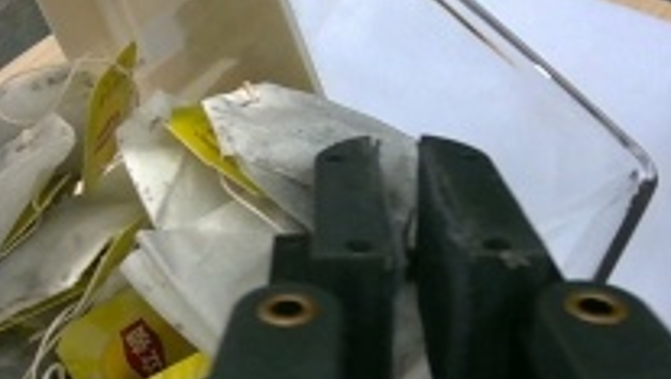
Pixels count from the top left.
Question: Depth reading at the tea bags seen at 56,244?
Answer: 12.4 cm

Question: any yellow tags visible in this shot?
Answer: Yes, several

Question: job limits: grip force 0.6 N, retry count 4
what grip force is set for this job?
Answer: Grip force is set to 0.6 N.

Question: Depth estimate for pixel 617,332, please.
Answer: 6.7 cm

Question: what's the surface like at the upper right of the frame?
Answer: Plain white, maybe paper

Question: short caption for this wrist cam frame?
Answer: Dark gripper reaching into tea bags

